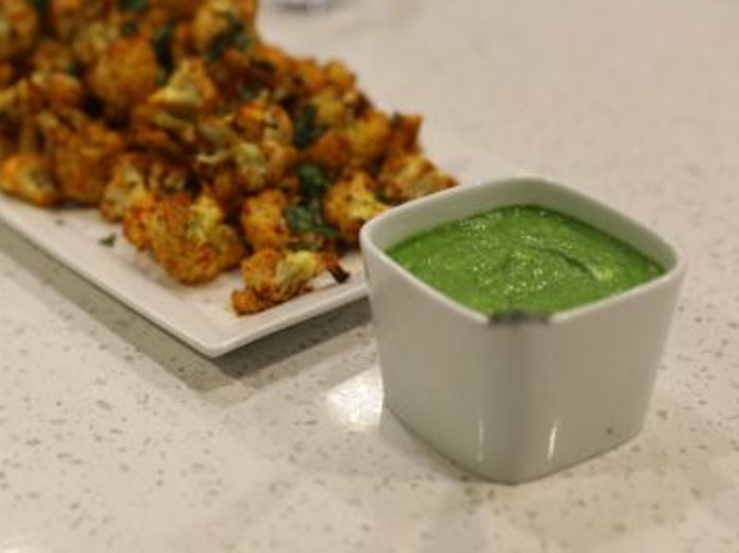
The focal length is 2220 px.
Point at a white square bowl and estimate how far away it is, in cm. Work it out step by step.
Location: (518, 359)
Opposite edges: (372, 305), (652, 380)
Apparent size = √((652 - 372)² + (380 - 305)²) = 290 px
True size ≈ 9.1 cm
Depth = focal length · true size / apparent size = 2220 · 9.1 / 290 = 69.7 cm
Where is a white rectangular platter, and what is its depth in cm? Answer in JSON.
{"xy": [86, 228], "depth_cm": 82.0}
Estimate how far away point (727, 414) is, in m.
0.734
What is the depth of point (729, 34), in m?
0.988
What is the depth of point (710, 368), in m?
0.755
